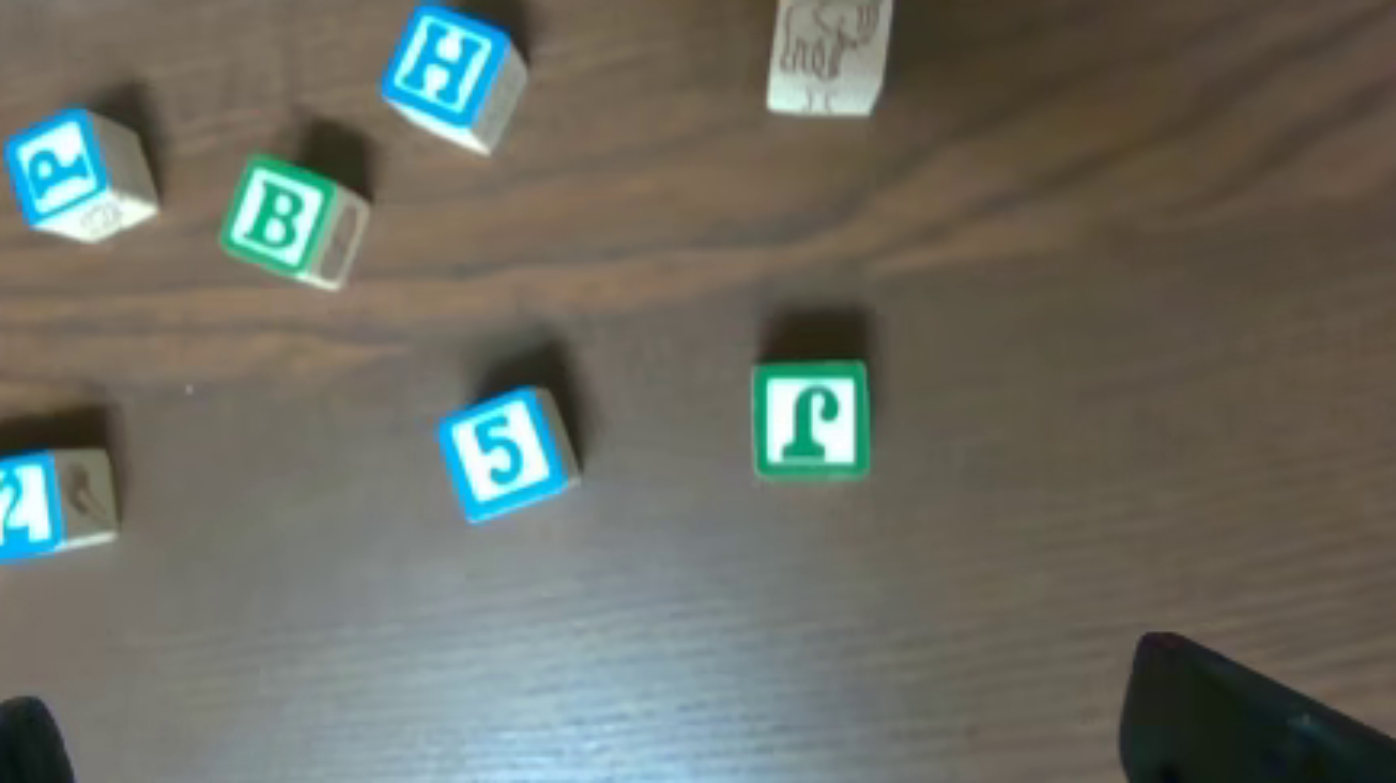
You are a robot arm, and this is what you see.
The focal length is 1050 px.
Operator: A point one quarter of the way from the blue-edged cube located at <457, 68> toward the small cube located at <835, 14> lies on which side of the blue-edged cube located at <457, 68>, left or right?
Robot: right
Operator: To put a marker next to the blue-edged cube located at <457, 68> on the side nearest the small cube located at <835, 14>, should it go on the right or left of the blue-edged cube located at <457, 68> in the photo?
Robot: right
